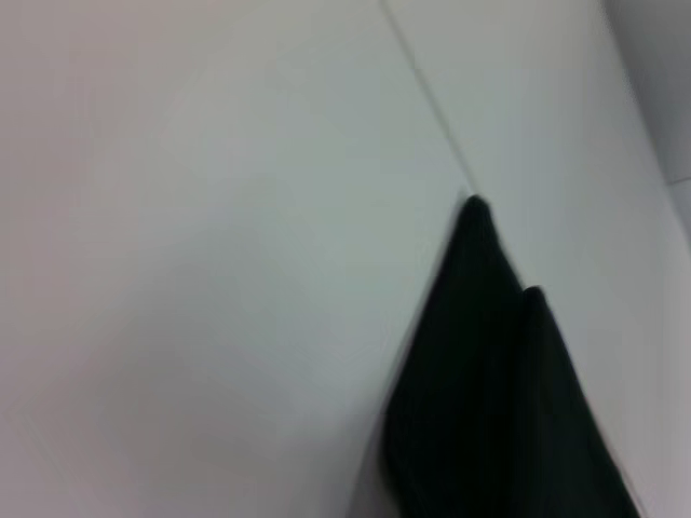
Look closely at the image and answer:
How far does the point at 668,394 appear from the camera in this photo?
1.882 ft

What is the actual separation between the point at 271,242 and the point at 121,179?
0.166 ft

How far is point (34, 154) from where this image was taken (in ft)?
0.457

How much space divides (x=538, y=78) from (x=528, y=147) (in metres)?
0.082

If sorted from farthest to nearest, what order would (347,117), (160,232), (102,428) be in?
(347,117), (160,232), (102,428)

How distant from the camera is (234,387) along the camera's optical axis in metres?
0.166

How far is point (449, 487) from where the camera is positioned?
0.233m

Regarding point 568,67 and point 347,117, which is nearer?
point 347,117

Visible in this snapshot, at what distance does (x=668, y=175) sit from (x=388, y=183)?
783 millimetres

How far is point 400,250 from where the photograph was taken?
0.253 metres

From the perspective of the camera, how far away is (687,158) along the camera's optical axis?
2.941ft

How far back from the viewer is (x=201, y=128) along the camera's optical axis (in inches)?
7.21

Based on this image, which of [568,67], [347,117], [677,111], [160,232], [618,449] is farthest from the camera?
[677,111]

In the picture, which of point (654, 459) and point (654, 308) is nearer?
point (654, 459)

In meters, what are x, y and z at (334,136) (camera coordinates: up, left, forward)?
(0.046, 0.002, 0.237)

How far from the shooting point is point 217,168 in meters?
0.184

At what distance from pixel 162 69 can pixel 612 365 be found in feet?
1.253

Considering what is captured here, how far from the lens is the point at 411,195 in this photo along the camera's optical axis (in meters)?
0.273

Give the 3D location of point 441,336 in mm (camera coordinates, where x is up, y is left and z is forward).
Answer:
(-29, -40, 257)

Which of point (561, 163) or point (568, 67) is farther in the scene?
point (568, 67)

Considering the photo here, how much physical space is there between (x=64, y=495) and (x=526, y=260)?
286mm

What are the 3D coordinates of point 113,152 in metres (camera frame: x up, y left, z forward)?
(0.026, 0.053, 0.157)
